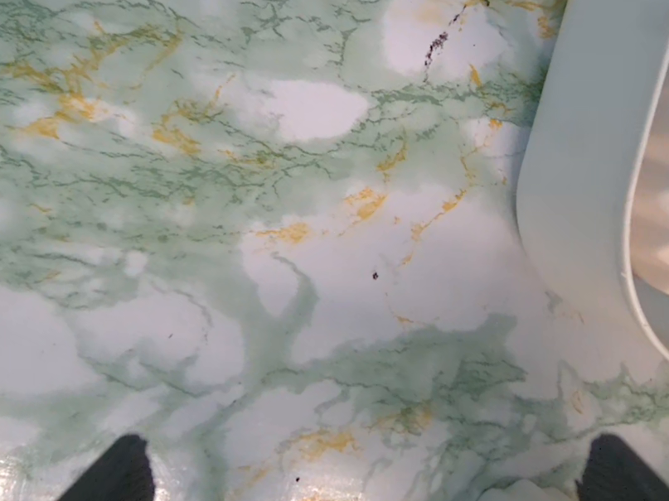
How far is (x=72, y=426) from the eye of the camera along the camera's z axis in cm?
21.0

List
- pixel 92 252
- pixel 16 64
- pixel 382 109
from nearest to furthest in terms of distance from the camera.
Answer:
1. pixel 16 64
2. pixel 92 252
3. pixel 382 109

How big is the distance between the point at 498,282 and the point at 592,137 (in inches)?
3.35

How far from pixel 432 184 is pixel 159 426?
13.8 cm

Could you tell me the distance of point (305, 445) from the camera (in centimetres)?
24.1

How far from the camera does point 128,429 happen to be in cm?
21.6

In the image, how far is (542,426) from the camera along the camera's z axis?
0.281m

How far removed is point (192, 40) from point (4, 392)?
0.129m

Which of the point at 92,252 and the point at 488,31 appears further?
the point at 488,31

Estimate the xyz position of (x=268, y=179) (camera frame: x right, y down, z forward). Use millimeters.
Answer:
(-25, -27, 214)

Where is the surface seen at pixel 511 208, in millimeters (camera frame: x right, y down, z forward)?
(82, -20, 252)

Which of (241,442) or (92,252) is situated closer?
(92,252)

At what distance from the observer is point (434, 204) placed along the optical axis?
239 millimetres

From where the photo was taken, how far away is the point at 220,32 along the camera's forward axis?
0.197 meters

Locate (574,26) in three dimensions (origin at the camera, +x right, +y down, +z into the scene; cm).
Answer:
(9.9, -8.6, 21.4)

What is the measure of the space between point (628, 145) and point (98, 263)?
0.183 meters

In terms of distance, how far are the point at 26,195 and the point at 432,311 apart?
163mm

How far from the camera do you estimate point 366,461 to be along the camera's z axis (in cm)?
25.2

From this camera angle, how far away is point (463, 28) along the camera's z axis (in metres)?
0.227

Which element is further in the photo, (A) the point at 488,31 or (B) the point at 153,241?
(A) the point at 488,31

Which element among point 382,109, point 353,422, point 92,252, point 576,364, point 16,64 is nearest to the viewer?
point 16,64

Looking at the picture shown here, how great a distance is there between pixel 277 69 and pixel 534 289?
0.153 metres

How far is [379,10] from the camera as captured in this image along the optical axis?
0.702 feet
